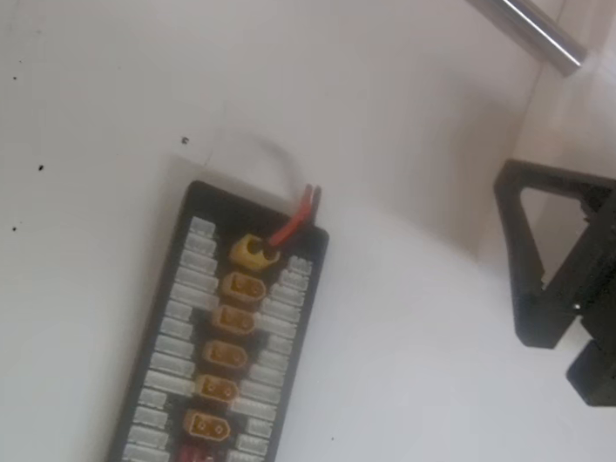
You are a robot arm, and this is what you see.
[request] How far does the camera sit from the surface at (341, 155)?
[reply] 297 mm.
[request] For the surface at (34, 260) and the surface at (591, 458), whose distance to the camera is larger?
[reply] The surface at (591, 458).
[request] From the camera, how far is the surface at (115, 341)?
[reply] 247 mm.
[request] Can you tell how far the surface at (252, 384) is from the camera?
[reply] 246 mm.
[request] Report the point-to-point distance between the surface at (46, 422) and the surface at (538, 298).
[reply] 201 mm.
